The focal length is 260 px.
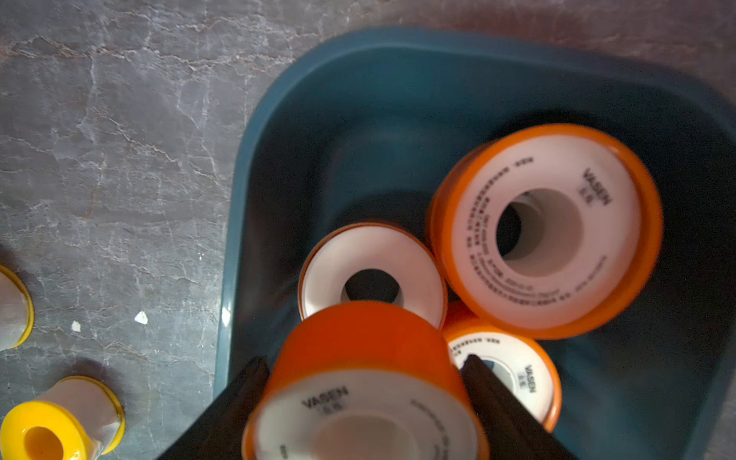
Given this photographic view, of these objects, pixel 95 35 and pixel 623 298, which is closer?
pixel 623 298

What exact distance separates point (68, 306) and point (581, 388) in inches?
11.87

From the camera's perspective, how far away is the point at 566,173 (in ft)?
0.297

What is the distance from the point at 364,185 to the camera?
14.2 cm

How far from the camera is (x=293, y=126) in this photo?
9.3cm

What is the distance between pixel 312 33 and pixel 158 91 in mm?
94

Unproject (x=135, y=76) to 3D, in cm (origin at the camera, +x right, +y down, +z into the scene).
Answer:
(-13.1, -8.0, 14.8)

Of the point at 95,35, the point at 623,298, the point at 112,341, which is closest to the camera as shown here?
the point at 623,298

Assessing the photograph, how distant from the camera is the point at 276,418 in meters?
0.070

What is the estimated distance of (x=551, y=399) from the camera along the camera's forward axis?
0.405ft

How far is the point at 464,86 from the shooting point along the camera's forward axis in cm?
8.8

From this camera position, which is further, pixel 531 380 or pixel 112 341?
pixel 112 341

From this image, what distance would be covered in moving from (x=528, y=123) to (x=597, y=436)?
0.127 metres

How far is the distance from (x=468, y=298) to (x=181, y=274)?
16.7 cm

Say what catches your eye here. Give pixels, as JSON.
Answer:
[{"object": "orange sealing-tape roll", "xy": [367, 339]}]

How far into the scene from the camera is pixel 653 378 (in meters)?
0.095

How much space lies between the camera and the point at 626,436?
3.95 inches

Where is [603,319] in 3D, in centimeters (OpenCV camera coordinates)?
(8.4, 3.1, 9.1)
